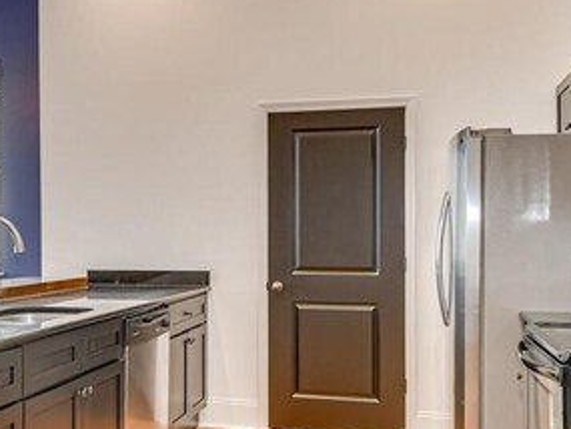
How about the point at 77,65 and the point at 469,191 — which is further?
the point at 77,65

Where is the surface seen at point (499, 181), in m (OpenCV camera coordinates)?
(0.99, -0.15, 3.52)

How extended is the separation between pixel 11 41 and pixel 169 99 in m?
1.88

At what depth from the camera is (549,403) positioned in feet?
8.37

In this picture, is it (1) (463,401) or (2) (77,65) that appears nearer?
(1) (463,401)

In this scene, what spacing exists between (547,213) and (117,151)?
286 cm

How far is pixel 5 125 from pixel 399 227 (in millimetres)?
3358

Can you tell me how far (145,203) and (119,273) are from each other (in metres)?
0.51

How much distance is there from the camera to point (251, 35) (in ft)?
15.9

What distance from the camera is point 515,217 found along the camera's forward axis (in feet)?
11.5

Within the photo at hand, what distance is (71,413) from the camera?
2.96 meters

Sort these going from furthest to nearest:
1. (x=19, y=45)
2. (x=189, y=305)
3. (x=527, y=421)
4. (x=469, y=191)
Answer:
(x=19, y=45), (x=189, y=305), (x=469, y=191), (x=527, y=421)

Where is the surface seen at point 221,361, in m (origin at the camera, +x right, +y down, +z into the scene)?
(-0.43, 0.97, 4.84)

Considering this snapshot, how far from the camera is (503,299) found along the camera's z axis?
3.52m

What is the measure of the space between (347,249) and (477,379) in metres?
1.32

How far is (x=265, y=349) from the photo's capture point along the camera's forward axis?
15.6 ft

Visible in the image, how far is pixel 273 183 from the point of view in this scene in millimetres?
4748

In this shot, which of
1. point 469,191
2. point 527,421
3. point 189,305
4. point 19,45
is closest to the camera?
point 527,421

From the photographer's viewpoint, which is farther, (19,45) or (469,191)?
(19,45)

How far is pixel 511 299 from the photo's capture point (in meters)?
3.52

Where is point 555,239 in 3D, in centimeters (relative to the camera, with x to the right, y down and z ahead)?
(124, 11, 349)

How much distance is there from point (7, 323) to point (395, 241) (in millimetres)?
2417

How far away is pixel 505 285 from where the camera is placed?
3520 mm
